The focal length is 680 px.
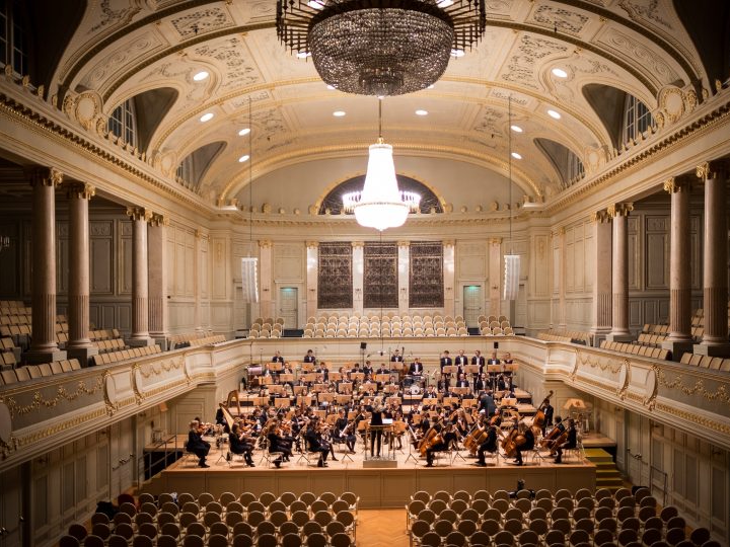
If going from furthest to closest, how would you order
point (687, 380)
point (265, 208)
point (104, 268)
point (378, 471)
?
point (265, 208)
point (104, 268)
point (378, 471)
point (687, 380)

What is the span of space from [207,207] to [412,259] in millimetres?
8628

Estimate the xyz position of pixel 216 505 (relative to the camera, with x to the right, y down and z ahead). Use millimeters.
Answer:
(-2669, 4190, 12288)

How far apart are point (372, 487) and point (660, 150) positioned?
1014 cm

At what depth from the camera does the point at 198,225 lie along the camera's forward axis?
25.0 meters

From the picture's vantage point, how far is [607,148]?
18697 millimetres

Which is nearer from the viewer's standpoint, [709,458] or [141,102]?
[709,458]

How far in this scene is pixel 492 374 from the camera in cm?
2294

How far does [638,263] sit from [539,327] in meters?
5.94

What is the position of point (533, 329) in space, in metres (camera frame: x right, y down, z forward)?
(6.62, 2.21, 26.32)

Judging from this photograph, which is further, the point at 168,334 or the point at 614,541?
the point at 168,334

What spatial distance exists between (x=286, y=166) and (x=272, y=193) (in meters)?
1.28

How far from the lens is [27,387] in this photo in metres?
10.8

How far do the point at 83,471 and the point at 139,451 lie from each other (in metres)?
3.29

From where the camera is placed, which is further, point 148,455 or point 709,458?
point 148,455

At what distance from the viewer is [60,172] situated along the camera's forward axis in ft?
45.7

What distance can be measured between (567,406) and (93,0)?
599 inches

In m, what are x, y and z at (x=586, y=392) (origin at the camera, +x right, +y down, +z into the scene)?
(6.32, 3.40, 19.09)

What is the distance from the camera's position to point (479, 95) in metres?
20.0

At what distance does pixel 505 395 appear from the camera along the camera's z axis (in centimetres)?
2053

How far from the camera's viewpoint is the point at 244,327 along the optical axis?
92.5 ft

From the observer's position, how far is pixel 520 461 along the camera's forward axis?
1538cm

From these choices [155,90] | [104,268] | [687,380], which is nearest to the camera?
[687,380]
